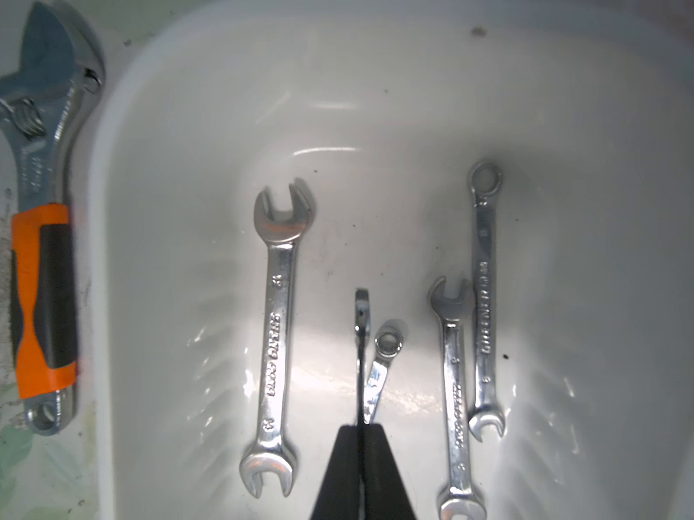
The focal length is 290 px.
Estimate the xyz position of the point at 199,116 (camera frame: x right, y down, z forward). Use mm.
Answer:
(-44, -40, 88)

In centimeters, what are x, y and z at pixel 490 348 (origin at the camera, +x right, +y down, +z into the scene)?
(6.8, 3.9, 13.7)

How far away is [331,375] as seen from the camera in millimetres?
147

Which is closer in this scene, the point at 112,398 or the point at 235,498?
the point at 112,398

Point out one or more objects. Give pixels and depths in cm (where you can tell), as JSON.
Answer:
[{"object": "thin wrench", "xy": [359, 324], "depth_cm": 14.2}, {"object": "white box", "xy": [384, 53]}]

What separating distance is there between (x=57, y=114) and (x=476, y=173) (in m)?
0.199

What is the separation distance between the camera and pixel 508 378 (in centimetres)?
13.8

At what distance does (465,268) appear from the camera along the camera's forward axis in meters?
0.134

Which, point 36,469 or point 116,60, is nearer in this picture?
point 116,60

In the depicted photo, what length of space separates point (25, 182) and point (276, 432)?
0.174m

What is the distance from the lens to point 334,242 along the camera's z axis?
0.139 meters

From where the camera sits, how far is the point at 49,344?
0.153 metres

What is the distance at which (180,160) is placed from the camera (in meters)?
0.096

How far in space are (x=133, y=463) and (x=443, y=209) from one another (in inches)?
6.01

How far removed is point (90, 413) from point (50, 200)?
11.5 centimetres

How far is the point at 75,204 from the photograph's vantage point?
15.8 centimetres

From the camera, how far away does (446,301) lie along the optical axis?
0.444ft

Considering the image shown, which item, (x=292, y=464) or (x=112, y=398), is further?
(x=292, y=464)
